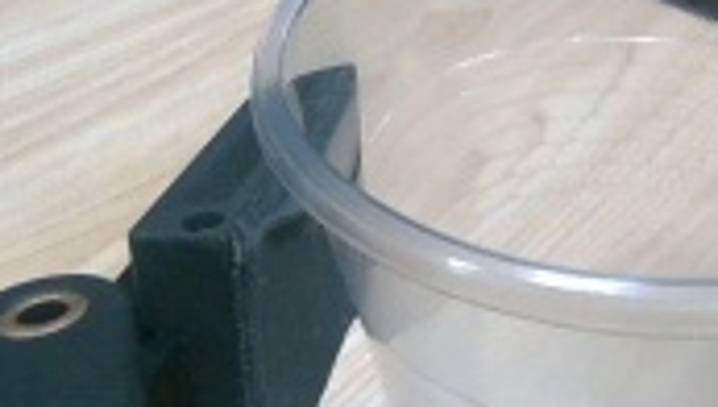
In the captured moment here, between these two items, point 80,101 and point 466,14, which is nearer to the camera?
point 466,14

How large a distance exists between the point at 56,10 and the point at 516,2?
1.088 feet

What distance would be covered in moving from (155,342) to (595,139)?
0.182ft

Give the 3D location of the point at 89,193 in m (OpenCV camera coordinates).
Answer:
(-0.082, -0.004, 0.304)

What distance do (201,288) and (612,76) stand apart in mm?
53

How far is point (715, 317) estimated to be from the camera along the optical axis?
0.178ft

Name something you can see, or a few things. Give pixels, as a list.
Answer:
- clear plastic cup (641,234)

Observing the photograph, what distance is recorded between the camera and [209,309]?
7.5 centimetres

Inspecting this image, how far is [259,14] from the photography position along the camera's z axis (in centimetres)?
38.7

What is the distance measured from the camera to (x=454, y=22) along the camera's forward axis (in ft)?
0.32

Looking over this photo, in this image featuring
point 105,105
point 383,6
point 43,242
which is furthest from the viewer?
point 105,105

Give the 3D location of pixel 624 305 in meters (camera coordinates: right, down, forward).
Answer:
(0.017, 0.006, 0.055)

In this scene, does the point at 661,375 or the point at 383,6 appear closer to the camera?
the point at 661,375

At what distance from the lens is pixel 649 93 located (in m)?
0.10

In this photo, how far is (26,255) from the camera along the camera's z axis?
28.4 cm

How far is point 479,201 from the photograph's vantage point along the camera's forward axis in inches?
4.37

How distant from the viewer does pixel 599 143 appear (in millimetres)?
105
